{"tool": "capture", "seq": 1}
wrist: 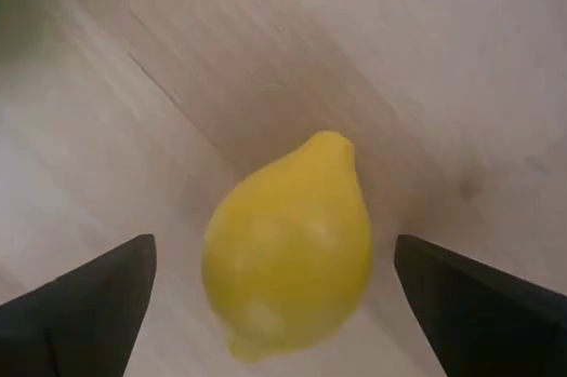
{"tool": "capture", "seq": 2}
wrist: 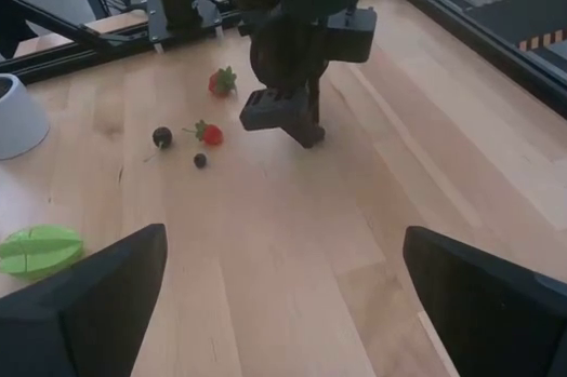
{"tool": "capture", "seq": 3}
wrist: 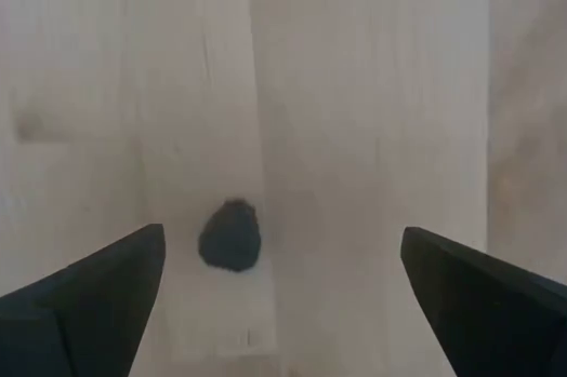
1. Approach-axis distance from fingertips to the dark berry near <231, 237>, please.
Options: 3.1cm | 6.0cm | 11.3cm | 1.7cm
3.1cm
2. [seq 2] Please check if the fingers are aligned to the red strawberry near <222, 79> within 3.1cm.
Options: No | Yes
No
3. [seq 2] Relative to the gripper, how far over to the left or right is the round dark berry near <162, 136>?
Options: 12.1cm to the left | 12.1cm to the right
12.1cm to the left
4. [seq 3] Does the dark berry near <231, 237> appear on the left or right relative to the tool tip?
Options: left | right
left
